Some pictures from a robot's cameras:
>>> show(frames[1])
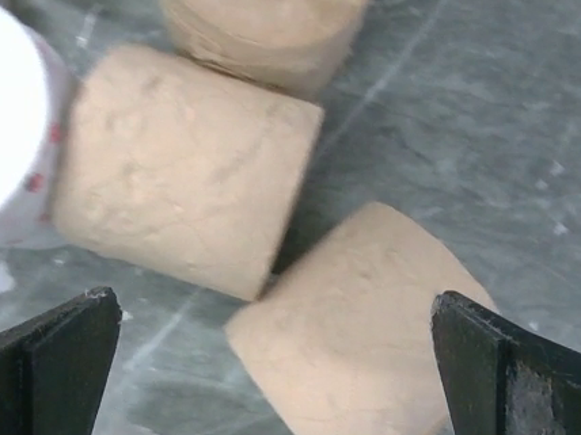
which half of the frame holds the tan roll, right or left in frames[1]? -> left
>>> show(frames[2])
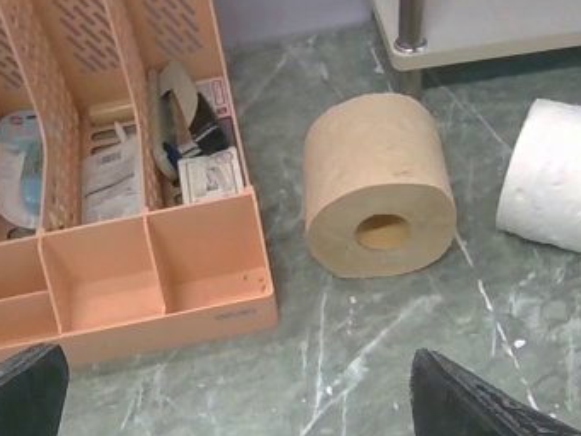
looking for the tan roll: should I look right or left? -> right
